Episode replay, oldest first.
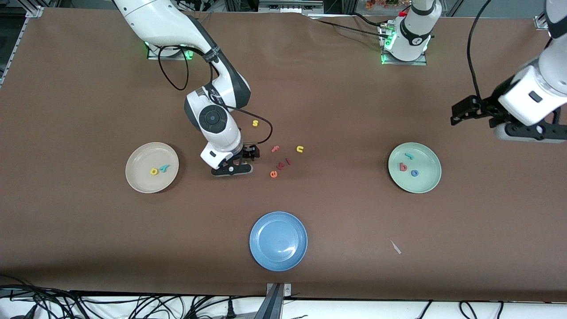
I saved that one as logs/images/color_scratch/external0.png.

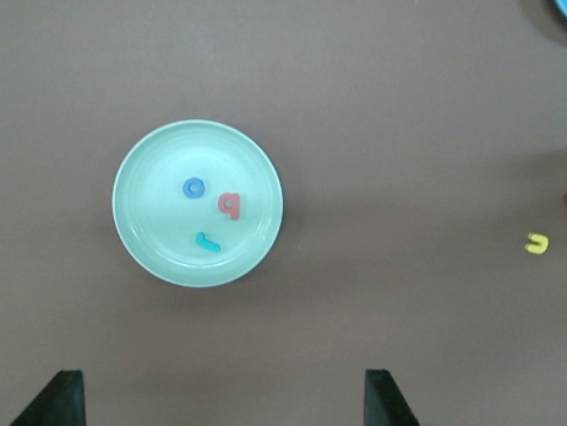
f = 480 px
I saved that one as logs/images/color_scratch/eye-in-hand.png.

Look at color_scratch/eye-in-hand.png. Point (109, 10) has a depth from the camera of 20.3 inches.
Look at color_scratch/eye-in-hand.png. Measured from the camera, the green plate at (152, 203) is 21.9 inches away.
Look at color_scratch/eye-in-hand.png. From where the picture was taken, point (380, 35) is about 21.7 inches away.
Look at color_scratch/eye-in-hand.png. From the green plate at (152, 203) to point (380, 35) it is 13.0 inches.
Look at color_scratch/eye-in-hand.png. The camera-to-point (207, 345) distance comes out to 24.0 inches.
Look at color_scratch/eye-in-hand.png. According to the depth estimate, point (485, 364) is 25.7 inches from the camera.
